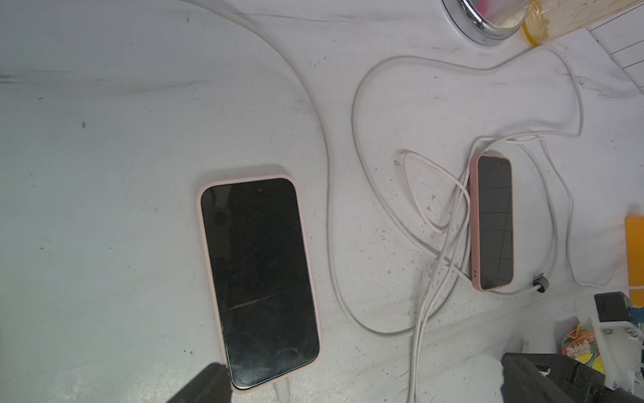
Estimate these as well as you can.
the depth at the spot at pixel column 269, row 338? In m, please. Reply in plain English.
The camera is 0.235 m from the spot at pixel column 269, row 338.
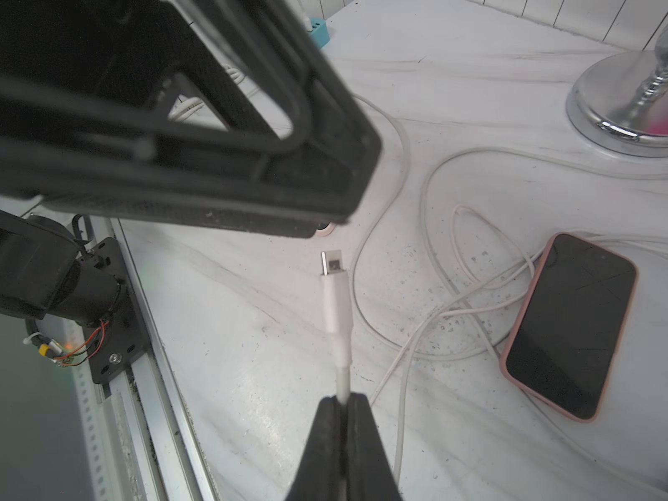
the depth at the spot at pixel column 410, row 112? In m, please. Reply in plain English.
The camera is 0.422 m from the spot at pixel column 410, row 112.
